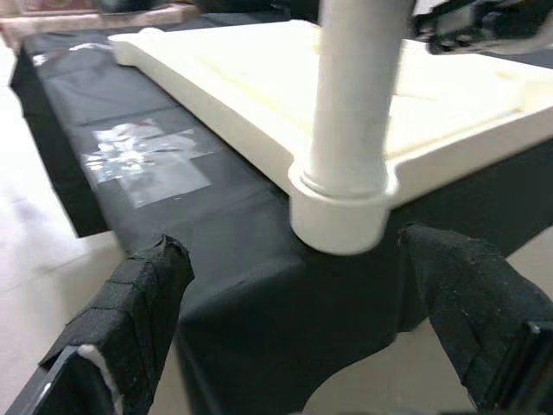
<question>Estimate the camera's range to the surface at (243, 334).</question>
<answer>185 mm</answer>
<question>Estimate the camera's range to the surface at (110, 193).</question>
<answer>252 mm</answer>
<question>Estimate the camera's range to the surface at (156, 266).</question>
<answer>84 mm</answer>
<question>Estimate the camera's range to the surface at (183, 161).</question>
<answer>291 mm</answer>
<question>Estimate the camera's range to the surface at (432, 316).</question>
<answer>89 mm</answer>
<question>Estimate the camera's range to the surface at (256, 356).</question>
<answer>193 mm</answer>
